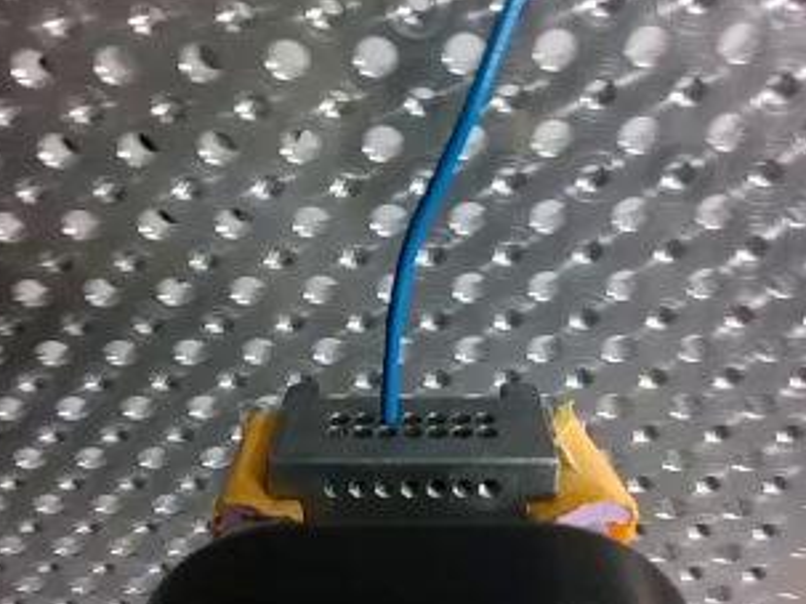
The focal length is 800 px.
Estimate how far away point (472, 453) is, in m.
0.112
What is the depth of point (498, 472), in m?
0.111
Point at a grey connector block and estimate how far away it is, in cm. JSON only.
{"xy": [453, 466], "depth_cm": 11.1}
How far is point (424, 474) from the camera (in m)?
0.111
